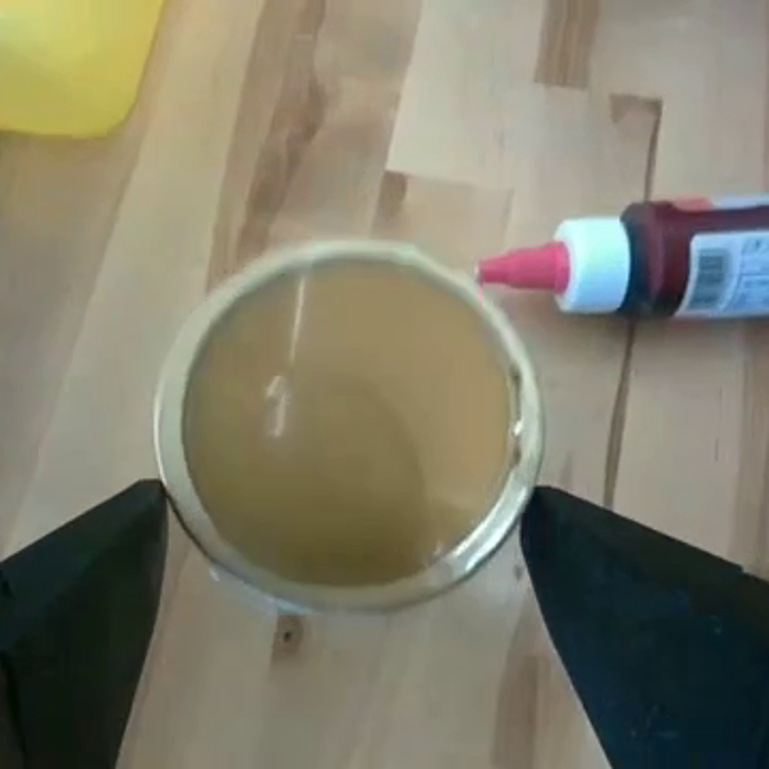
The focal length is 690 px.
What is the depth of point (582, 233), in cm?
19.3
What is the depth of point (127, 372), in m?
0.23
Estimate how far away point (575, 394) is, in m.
0.21
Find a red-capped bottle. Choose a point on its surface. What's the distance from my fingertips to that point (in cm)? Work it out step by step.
Where the fingertips would meet: at (348, 513), depth ≈ 11.0 cm
Red-capped bottle: at (750, 253), depth ≈ 18.2 cm
Forward = object depth − fingertip depth = 18.2 − 11.0 = 7.2 cm
Right of the fingertips ≈ 11.4 cm
Down from the fingertips ≈ -5.6 cm
Distance = √(forward² + right² + down²) = √(7.2² + 11.4² + (-5.6)²) = 14.6 cm
